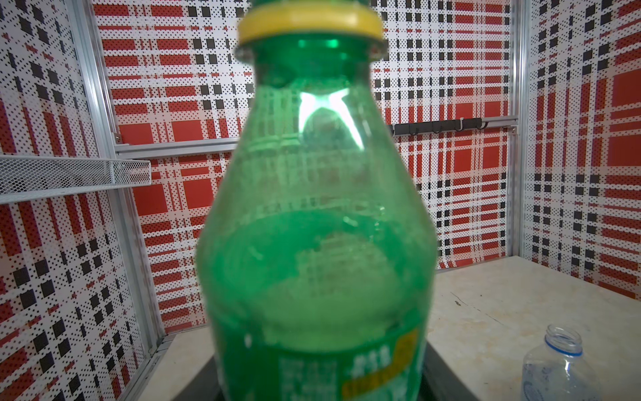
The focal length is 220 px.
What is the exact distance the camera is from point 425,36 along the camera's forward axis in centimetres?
67.2

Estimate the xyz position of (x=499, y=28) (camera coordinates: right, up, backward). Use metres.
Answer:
(0.563, 0.511, -0.722)

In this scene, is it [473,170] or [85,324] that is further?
[473,170]

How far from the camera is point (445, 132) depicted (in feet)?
2.42

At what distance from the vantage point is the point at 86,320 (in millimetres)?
433

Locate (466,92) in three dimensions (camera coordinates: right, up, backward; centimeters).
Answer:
(46.1, 32.0, -72.9)

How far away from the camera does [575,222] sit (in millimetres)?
675

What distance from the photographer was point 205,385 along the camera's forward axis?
0.203 ft

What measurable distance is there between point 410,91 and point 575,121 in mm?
472

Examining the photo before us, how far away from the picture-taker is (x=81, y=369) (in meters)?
0.41

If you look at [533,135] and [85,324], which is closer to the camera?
[85,324]

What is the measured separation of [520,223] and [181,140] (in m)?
1.13

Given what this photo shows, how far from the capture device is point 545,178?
2.419ft

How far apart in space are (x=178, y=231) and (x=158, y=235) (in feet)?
0.15

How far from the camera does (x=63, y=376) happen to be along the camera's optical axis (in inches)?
14.89

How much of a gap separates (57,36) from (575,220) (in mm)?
1341

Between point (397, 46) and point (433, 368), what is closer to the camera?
point (433, 368)
